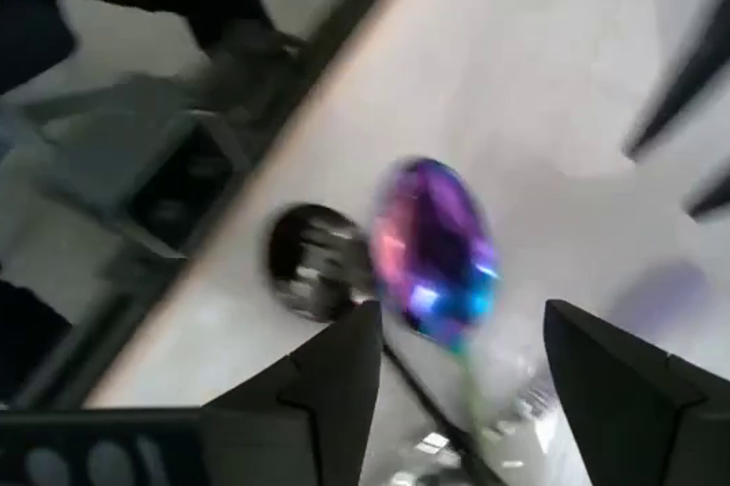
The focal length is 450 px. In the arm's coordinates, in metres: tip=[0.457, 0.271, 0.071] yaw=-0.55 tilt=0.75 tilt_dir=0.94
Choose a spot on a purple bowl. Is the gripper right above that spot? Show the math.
Purple bowl: pixel (435, 255)
Where the gripper would land: (457, 330)
Offset right in the image ≈ -0.007 m
Offset up in the image ≈ 0.018 m
Image right, in the arm's axes = (cos(yaw), sin(yaw)) = (cos(-0.55), sin(-0.55)) = (0.853, -0.523)
Image up, in the arm's axes = (-sin(yaw), cos(yaw)) = (0.523, 0.853)
Move = offset right * image right + offset up * image up = -0.007 * (0.853, -0.523) + 0.018 * (0.523, 0.853) = (0.003, 0.019) m
Goal = tip + move = (0.457, 0.271) + (0.003, 0.019) = (0.460, 0.290) m
Length of the move = sqrt(0.003^2 + 0.019^2) = 0.019 m
Lined up (within 0.02 m)? 0.019 < 0.02, so yes
